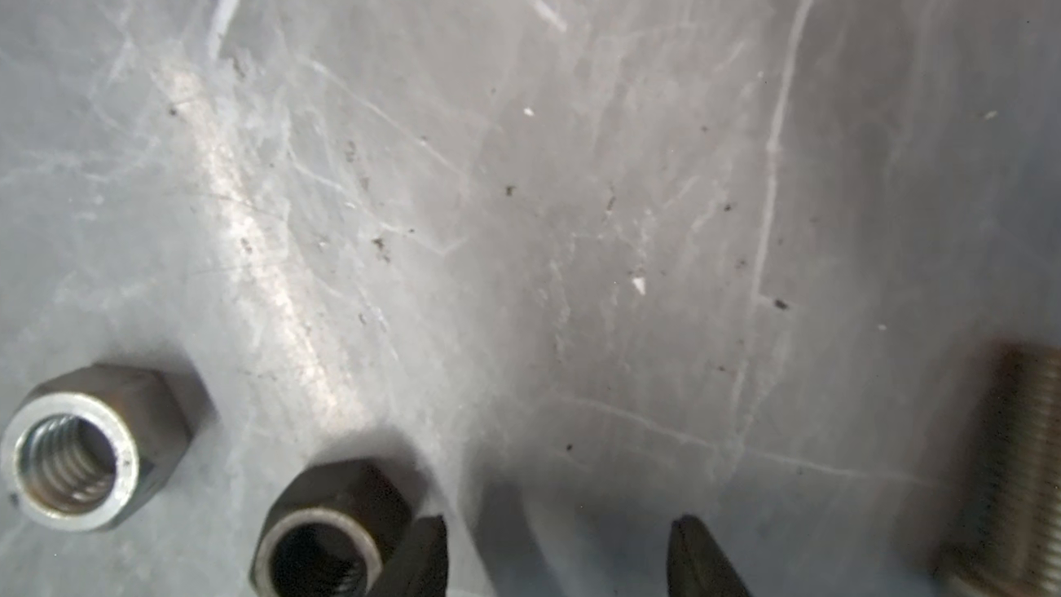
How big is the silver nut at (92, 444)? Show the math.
Real size ≈ 2.5 cm
Edges: (61, 376), (125, 518)
Apparent size = sqrt((125 - 61)^2 + (518 - 376)^2) = 156 px
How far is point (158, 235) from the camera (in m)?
0.102
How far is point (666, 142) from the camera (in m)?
0.101
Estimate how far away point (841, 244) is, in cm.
10.2
